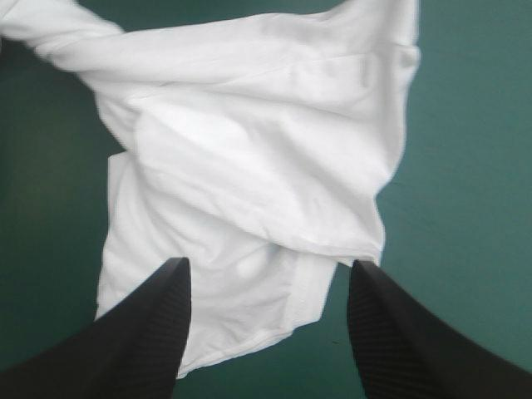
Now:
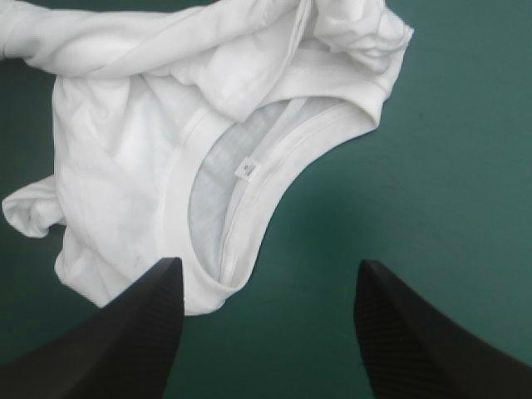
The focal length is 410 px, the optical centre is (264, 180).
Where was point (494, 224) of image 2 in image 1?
[491, 223]
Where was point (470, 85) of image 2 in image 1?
[479, 90]
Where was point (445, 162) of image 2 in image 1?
[451, 162]
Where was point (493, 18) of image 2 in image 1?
[505, 29]
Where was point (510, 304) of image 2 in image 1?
[501, 300]
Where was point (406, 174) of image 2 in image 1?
[413, 171]
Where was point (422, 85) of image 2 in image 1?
[435, 86]
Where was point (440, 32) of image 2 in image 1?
[455, 37]
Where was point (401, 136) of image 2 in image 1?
[411, 134]
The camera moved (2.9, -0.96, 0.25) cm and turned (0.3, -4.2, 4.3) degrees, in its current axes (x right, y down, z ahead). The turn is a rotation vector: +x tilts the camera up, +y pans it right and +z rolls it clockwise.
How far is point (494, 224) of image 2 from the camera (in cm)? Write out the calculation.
Match in image 1: (491, 223)
Lens distortion: small
Without the rotation = (491, 223) rotated by (-0.3, 4.2, -4.3) degrees = (535, 208)
Parallax in x = 535 − 494 = 41 px
Pixels from centre = 535 − 264 = 271 px
Depth = (focal length × move right − pixels from centre × move ahead) / parallax = (410 × 2.9 − 271 × 0.25) / 41 = (1189 − 67.75) / 41 = 1121.25 / 41 = 27.3 cm
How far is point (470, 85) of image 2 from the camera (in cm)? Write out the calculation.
Match in image 1: (479, 90)
Lens distortion: small
Without the rotation = (479, 90) rotated by (-0.3, 4.2, -4.3) degrees = (511, 71)
Parallax in x = 511 − 470 = 41 px
Pixels from centre = 511 − 264 = 247 px
Depth = (focal length × move right − pixels from centre × move ahead) / parallax = (410 × 2.9 − 247 × 0.25) / 41 = (1189 − 61.75) / 41 = 1127.25 / 41 = 27.5 cm
